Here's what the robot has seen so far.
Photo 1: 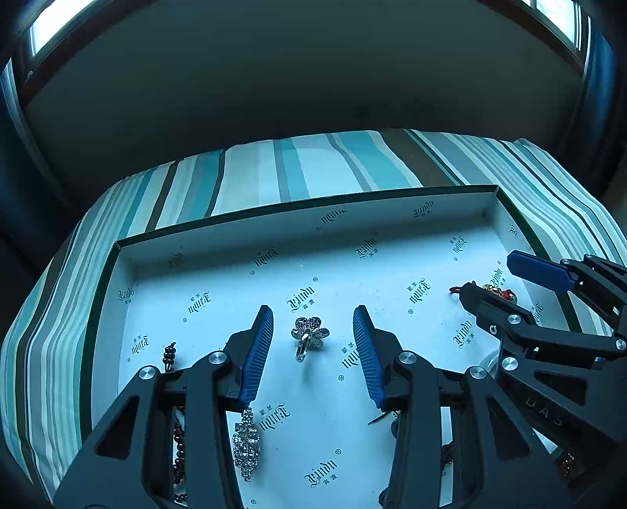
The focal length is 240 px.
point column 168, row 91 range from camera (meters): 0.360
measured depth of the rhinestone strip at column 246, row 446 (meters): 0.090
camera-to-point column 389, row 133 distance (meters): 0.308
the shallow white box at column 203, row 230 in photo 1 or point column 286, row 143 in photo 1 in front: shallow white box at column 203, row 230 in photo 1
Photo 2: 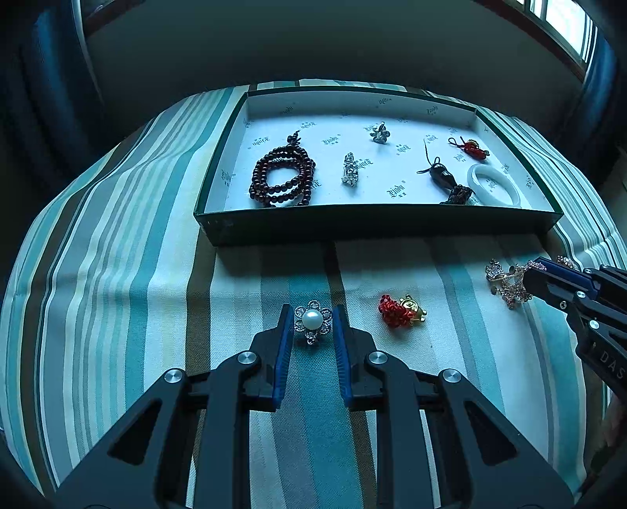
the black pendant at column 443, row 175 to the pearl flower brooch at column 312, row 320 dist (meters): 0.167
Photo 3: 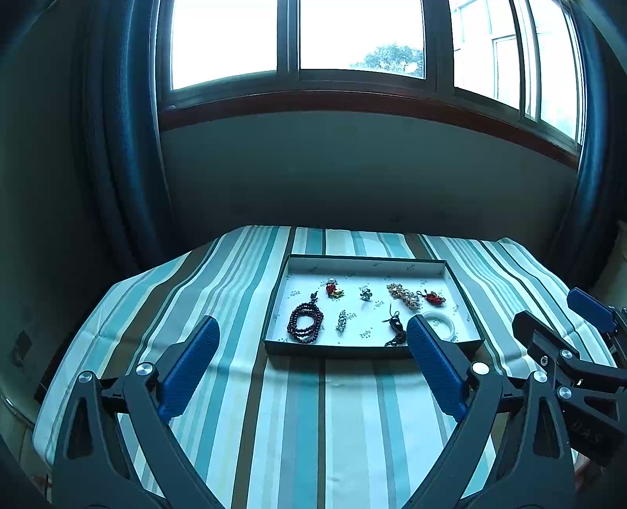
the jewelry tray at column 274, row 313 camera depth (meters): 0.365
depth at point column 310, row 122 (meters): 0.695
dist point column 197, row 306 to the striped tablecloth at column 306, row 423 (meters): 0.276
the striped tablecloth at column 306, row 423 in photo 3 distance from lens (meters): 0.232
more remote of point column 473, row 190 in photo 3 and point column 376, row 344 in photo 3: point column 473, row 190 in photo 3
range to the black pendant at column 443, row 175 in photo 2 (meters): 0.182
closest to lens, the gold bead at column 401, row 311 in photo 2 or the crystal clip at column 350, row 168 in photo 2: gold bead
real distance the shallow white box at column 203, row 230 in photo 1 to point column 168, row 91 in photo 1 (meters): 0.457
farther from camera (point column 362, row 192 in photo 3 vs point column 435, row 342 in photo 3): point column 362, row 192 in photo 3
